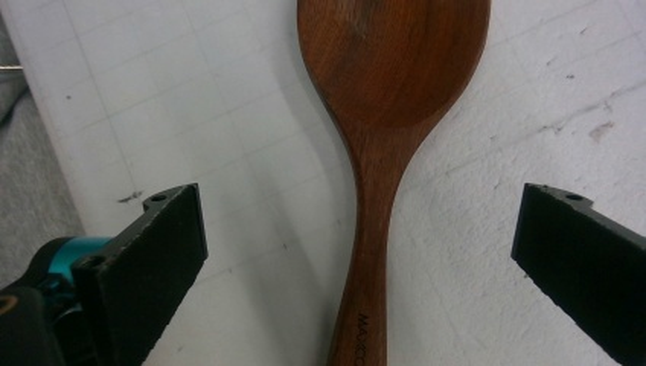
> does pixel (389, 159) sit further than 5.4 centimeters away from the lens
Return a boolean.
true
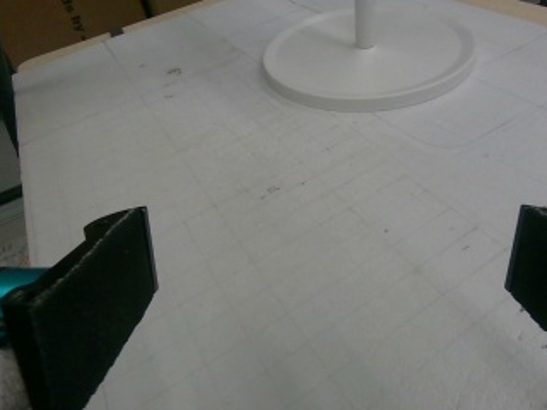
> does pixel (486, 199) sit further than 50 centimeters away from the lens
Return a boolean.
false
